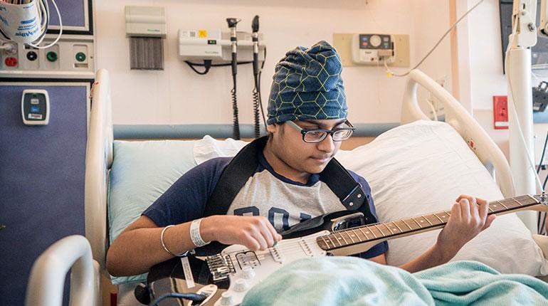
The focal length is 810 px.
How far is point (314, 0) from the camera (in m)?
2.86
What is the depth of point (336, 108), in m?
1.80
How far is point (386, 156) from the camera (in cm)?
209.5
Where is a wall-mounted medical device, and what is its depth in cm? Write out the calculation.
Pixel: (216, 45)
Endpoints: (178, 43), (264, 48)
Apparent size = √((264 − 178)² + (48 − 43)²) = 86 px
True size ≈ 28.1 cm
Depth = focal length × true size ÷ apparent size = 810 × 28.1 ÷ 86 = 264.7 cm
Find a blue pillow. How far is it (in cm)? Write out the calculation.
Pixel: (142, 181)
Endpoints: (111, 280), (164, 140)
Apparent size = √((164 − 111)² + (280 − 140)²) = 150 px
True size ≈ 37.7 cm
Depth = focal length × true size ÷ apparent size = 810 × 37.7 ÷ 150 = 203.6 cm
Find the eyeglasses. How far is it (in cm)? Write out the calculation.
Pixel: (324, 132)
Endpoints: (285, 122), (351, 133)
Apparent size = √((351 − 285)² + (133 − 122)²) = 67 px
True size ≈ 14.8 cm
Depth = focal length × true size ÷ apparent size = 810 × 14.8 ÷ 67 = 178.9 cm
